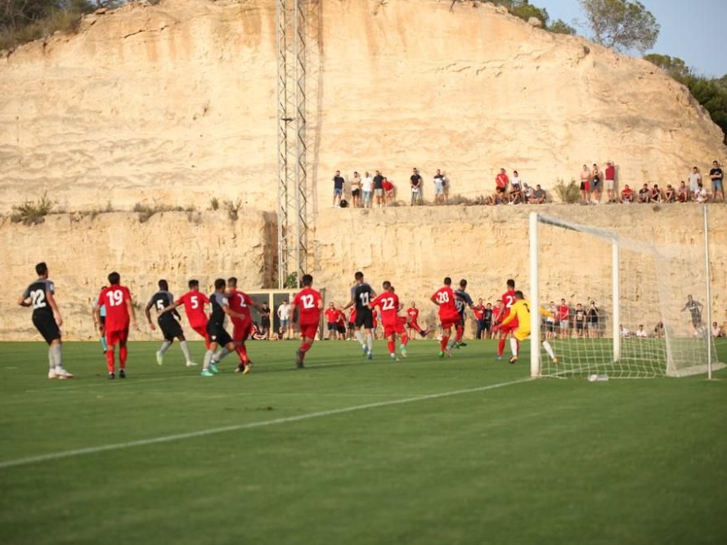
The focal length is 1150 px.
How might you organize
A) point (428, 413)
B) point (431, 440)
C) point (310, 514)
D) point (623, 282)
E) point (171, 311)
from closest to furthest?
1. point (310, 514)
2. point (431, 440)
3. point (428, 413)
4. point (171, 311)
5. point (623, 282)

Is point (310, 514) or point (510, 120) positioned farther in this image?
point (510, 120)

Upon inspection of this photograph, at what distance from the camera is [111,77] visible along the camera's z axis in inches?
2466

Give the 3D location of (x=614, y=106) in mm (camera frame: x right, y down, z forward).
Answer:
(12443, -8229, 57396)

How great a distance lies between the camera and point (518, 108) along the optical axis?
190 feet

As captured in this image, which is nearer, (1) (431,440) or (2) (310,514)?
(2) (310,514)

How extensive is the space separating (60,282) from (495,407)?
44.4 metres

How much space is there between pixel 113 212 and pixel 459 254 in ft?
55.6

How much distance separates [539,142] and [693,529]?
168 feet

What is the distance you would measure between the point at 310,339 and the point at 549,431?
12.9 m

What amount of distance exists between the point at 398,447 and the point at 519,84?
50.0m

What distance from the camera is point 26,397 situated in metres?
16.8

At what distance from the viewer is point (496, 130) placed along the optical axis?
188ft

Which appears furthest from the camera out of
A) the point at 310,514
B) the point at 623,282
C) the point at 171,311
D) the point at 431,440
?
the point at 623,282

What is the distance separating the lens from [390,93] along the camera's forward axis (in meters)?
59.0

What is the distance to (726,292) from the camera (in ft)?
161

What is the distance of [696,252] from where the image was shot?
164ft

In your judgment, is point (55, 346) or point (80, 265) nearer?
point (55, 346)

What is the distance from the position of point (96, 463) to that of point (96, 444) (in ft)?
4.22

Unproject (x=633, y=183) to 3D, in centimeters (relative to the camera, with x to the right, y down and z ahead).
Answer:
(1285, -424, 5515)

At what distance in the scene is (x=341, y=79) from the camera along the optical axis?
59.6 meters

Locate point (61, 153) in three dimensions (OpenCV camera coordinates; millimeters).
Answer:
(-16077, -6361, 61284)

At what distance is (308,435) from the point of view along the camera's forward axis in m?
11.4
